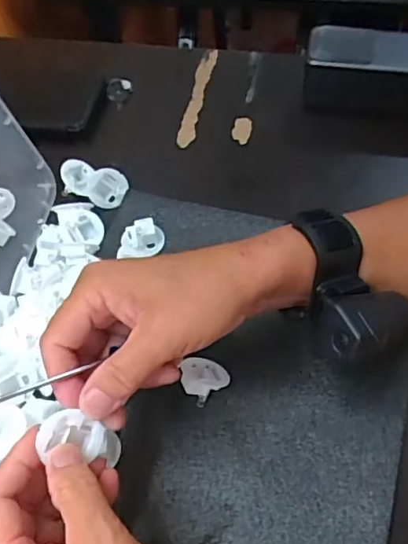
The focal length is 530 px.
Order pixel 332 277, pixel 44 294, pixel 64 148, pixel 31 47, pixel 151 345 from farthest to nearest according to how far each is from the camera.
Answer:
pixel 31 47
pixel 64 148
pixel 44 294
pixel 332 277
pixel 151 345

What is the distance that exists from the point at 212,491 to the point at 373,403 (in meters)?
0.118

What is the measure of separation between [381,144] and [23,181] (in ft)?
1.091

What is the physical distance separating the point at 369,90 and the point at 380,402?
29.2 centimetres

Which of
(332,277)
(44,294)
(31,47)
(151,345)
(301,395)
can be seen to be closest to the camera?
(151,345)

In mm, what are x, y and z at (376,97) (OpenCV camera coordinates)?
(157, -157, 489)

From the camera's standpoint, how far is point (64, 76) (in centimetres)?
56.0

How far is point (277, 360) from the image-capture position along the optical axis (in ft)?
1.191

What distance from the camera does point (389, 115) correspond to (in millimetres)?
501

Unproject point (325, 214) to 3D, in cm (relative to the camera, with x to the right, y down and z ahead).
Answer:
(7.2, -3.4, 31.2)

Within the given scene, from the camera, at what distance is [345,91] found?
0.491 m

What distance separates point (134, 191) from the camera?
455 mm

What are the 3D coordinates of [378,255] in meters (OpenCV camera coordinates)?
(0.108, -0.010, 0.321)

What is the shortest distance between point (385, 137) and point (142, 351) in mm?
368

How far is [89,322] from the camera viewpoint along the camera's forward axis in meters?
0.277

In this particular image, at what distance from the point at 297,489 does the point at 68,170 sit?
31.5 centimetres

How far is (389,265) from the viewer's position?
32.4 centimetres

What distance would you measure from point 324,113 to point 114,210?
0.722 ft

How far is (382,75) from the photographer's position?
47.2 centimetres

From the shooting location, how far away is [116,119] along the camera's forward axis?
541 mm

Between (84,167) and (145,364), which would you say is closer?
(145,364)

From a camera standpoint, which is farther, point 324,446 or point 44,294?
point 44,294

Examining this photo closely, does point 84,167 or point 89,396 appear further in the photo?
point 84,167
